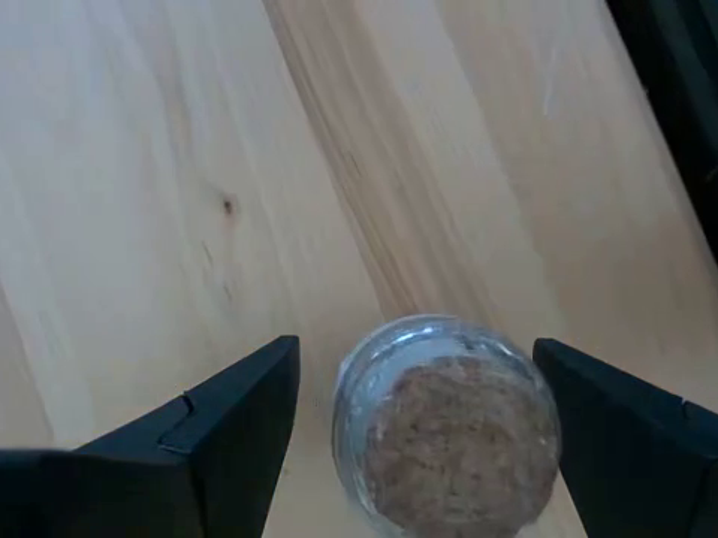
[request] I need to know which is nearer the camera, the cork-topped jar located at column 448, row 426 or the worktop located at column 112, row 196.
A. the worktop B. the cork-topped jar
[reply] B
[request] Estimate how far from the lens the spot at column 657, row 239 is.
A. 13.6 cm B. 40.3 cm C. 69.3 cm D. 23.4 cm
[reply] A
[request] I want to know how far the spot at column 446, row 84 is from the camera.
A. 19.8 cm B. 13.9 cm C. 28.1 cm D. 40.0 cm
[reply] B
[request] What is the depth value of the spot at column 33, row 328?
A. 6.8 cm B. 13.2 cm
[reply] B
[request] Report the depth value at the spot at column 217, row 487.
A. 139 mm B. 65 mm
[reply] B
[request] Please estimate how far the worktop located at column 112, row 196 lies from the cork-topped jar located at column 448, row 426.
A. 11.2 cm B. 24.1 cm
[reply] A
